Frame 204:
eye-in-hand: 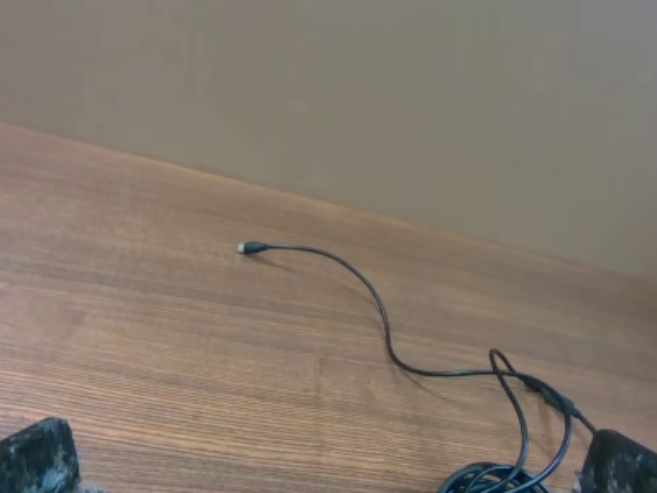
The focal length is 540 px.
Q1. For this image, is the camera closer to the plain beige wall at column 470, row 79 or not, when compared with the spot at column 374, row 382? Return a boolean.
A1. false

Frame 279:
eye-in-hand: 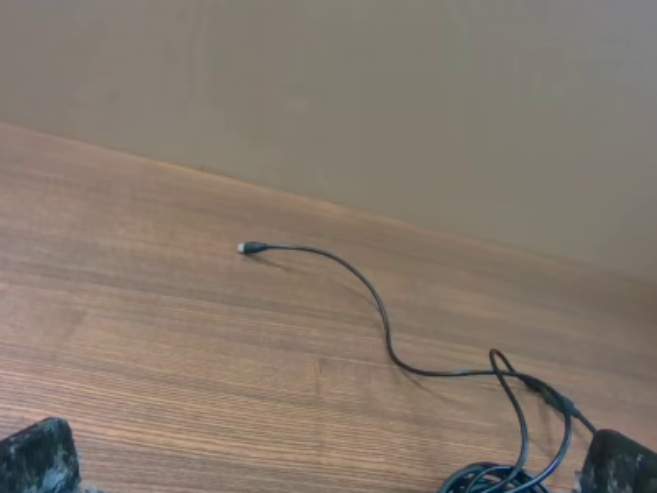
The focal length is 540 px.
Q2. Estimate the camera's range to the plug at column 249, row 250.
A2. approx. 483 millimetres

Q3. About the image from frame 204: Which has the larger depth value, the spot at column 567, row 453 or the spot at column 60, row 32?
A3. the spot at column 60, row 32

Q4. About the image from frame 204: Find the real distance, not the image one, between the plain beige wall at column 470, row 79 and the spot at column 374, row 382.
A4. approx. 359 millimetres

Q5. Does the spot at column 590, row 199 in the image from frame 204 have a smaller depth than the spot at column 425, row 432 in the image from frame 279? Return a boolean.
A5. false

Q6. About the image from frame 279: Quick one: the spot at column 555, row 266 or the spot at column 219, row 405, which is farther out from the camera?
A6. the spot at column 555, row 266

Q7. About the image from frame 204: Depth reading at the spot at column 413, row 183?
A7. approx. 634 millimetres

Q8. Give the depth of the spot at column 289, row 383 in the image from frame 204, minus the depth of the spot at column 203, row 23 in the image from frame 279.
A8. -179 millimetres

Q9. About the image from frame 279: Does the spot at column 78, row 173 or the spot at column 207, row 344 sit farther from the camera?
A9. the spot at column 78, row 173

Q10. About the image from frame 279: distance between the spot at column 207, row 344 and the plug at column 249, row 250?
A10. approx. 134 millimetres

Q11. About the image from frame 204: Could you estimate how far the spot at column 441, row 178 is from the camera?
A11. approx. 632 millimetres

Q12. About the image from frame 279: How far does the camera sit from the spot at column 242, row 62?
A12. approx. 554 millimetres

